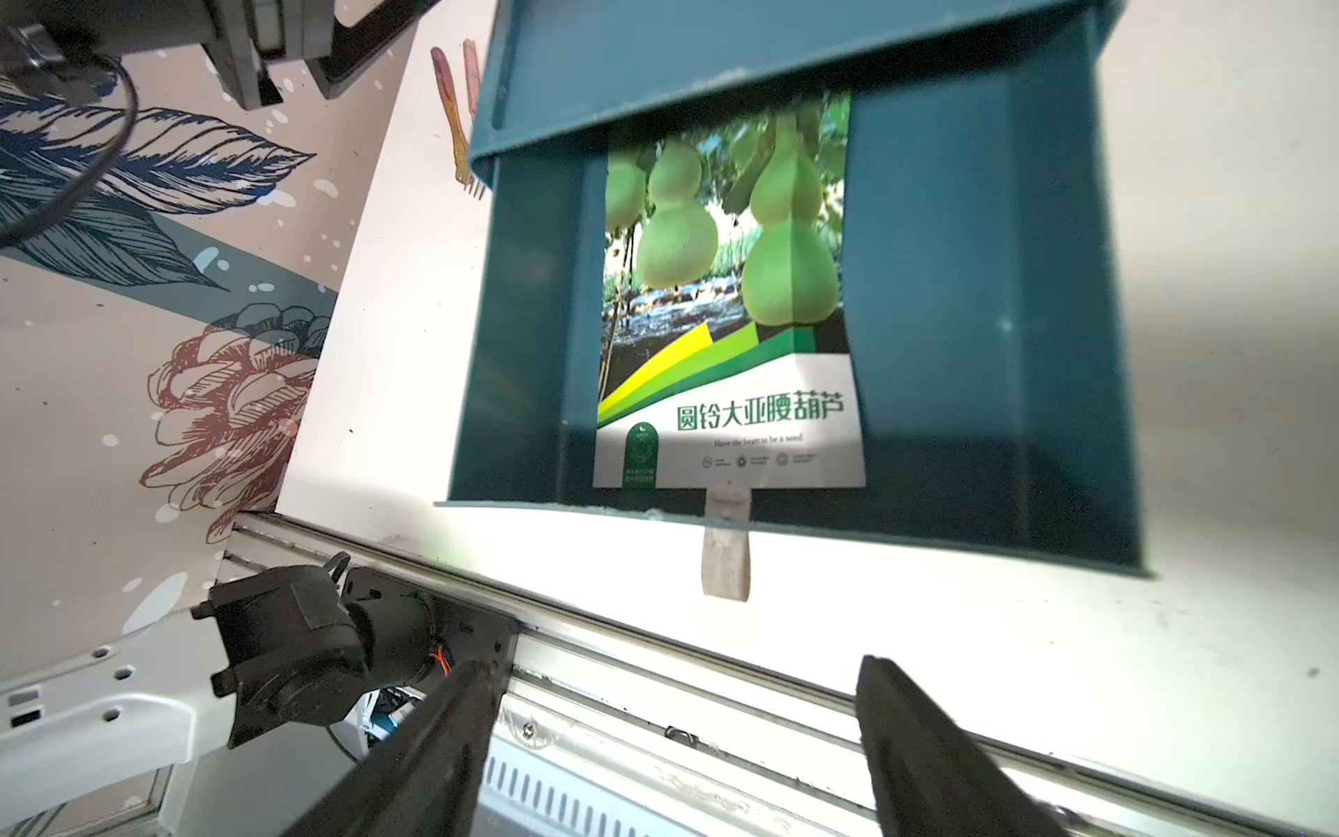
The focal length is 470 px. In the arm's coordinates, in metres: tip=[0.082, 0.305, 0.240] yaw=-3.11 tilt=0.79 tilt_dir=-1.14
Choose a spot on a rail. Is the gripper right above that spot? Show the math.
Rail: pixel (725, 688)
Going straight down, the gripper lands at: (805, 589)
Error right in the image ≈ -0.055 m
Error up in the image ≈ -0.059 m
Image right, in the arm's axes = (cos(yaw), sin(yaw)) = (cos(-3.11), sin(-3.11)) = (-1.000, -0.032)
Image up, in the arm's axes = (-sin(yaw), cos(yaw)) = (0.032, -1.000)
Move = error right · image right + error up · image up = -0.055 · (-1.000, -0.032) + (-0.059) · (0.032, -1.000) = (0.053, 0.061) m
Target = tip + move = (0.082, 0.305) + (0.053, 0.061) = (0.135, 0.366) m
Length of the move = √(0.053² + 0.061²) = 0.081 m
Lined up (within 0.02 m)? 0.081 ≥ 0.02, so no
